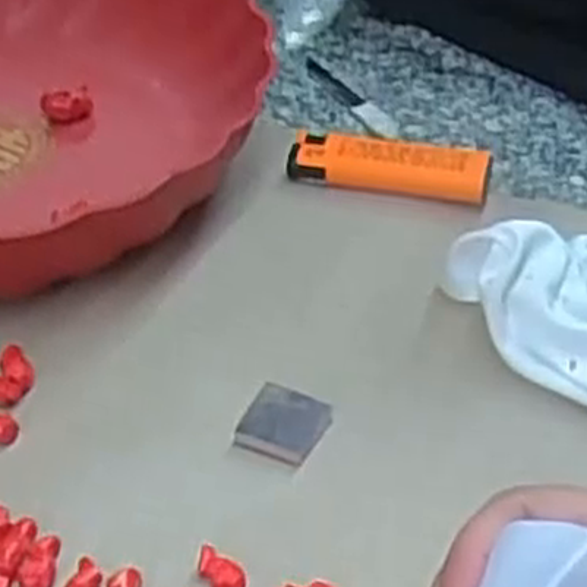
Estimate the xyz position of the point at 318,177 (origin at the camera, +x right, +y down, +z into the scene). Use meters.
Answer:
(0.010, -0.047, 0.469)

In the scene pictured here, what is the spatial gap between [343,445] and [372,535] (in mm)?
36

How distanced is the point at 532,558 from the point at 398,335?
0.174 m

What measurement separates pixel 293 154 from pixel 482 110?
0.101 metres

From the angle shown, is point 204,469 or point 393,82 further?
point 393,82

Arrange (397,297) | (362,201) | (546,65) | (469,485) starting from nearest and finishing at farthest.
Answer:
(469,485) < (397,297) < (362,201) < (546,65)

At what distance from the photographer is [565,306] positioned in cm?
40.4

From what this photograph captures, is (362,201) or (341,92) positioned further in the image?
(341,92)

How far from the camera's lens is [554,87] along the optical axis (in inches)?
20.58

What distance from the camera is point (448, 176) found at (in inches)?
17.89

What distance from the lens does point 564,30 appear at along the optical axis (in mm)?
503

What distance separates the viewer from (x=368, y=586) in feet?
1.061

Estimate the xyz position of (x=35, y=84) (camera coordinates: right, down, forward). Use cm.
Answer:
(-11.5, -9.4, 53.2)

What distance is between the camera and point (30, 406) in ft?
1.229

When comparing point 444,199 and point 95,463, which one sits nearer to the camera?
point 95,463

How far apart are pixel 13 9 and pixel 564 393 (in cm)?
32.7

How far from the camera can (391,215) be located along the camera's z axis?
1.499ft

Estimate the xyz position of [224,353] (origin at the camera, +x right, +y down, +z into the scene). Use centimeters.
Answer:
(-2.3, 2.0, 39.5)

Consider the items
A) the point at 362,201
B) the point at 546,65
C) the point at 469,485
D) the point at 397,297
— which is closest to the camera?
the point at 469,485

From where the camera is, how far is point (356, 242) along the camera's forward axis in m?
0.449

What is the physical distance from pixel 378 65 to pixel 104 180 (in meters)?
0.159

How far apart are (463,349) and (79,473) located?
0.133 m

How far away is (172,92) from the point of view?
508 millimetres
